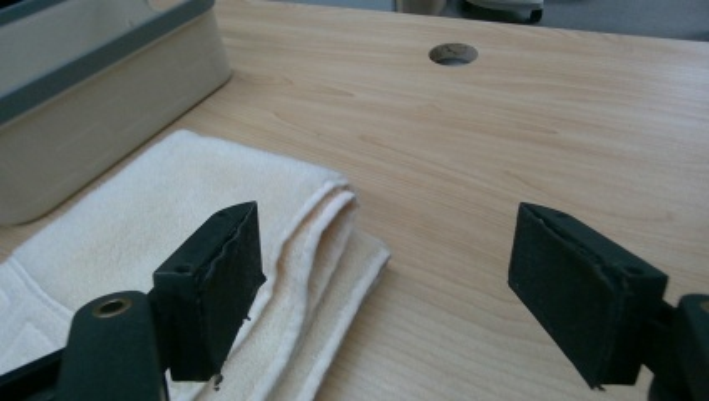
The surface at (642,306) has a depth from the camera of 6.1 cm.
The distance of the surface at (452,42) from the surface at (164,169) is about 32.1 cm.
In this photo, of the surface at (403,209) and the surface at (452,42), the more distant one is the surface at (452,42).
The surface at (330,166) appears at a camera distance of 27.9 cm.
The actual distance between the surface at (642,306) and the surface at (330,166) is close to 23.2 cm.
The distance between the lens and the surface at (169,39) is 30.8 cm.
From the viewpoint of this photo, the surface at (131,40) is 28.0 cm away.
